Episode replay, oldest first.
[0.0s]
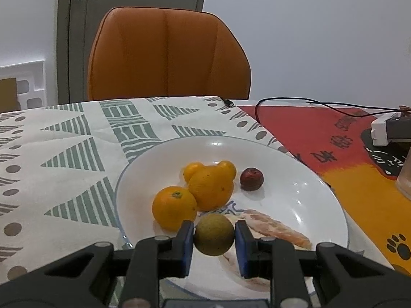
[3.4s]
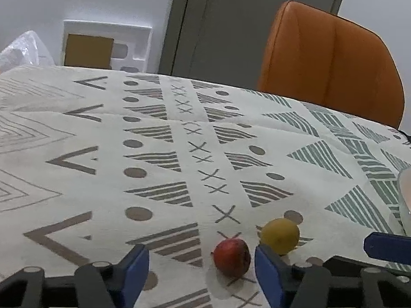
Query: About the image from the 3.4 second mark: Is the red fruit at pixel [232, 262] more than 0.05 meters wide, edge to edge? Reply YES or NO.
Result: NO
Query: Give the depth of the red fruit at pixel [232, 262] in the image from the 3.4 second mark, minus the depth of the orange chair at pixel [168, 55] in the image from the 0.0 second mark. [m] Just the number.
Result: -0.525
